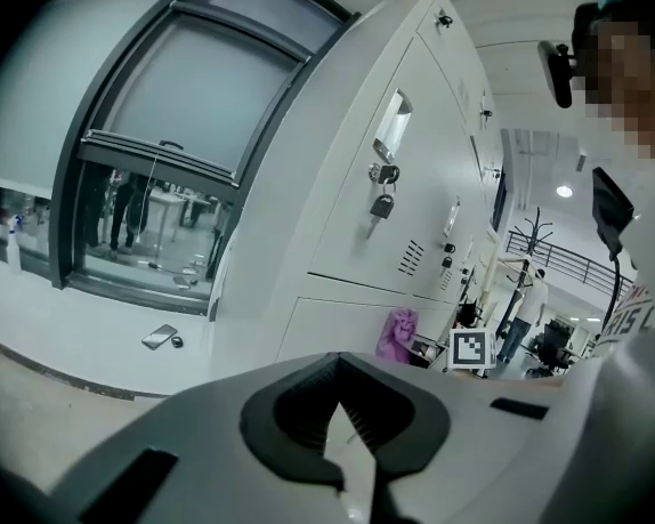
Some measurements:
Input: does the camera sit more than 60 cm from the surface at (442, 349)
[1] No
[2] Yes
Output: 1
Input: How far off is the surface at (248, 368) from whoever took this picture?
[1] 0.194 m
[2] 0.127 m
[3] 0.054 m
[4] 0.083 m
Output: 1
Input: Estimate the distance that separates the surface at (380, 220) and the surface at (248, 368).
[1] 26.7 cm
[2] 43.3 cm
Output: 1
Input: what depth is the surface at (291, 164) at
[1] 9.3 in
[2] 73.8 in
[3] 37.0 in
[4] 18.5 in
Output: 1
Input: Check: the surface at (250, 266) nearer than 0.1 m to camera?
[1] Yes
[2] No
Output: 2
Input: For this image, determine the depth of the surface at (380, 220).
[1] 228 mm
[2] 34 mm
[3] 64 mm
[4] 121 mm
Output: 1
